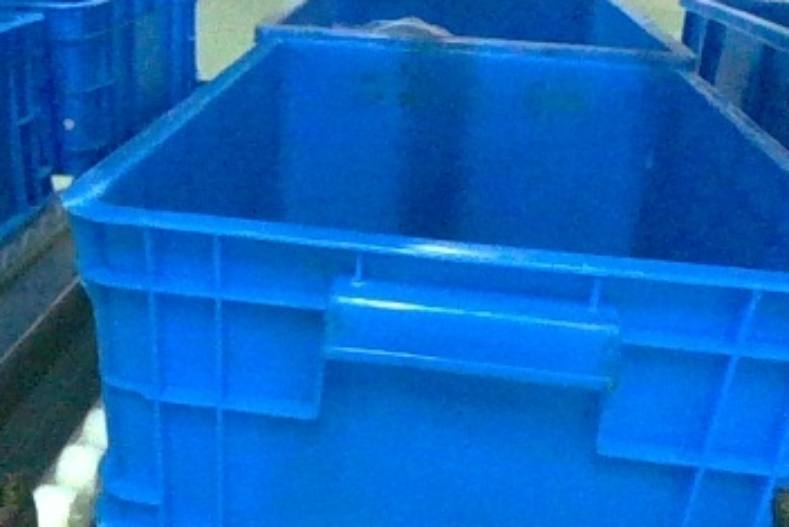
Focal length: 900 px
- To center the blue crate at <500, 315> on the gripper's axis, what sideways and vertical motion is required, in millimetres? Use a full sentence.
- The alignment correction needed for the blue crate at <500, 315> in gripper coordinates is 54 mm to the right and 88 mm down.
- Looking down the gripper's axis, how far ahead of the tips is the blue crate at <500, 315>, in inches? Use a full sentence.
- To be level with the blue crate at <500, 315>, the gripper must still advance 7.7 in.
